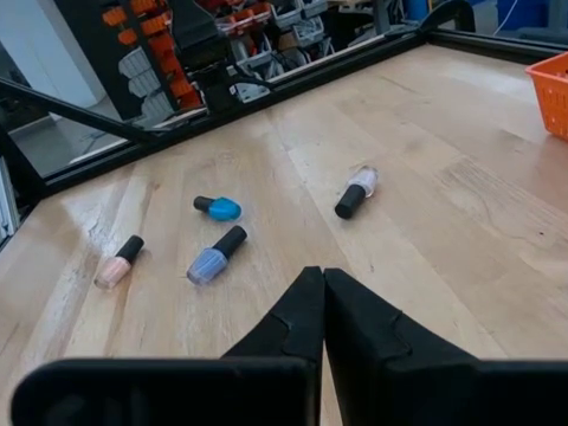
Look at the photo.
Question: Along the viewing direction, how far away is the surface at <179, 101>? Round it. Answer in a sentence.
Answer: It's roughly 95in from the lens.

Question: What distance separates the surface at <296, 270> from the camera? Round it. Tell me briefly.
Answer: Approximately 12in.

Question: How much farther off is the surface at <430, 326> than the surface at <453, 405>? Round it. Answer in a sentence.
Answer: The gap is 7in.

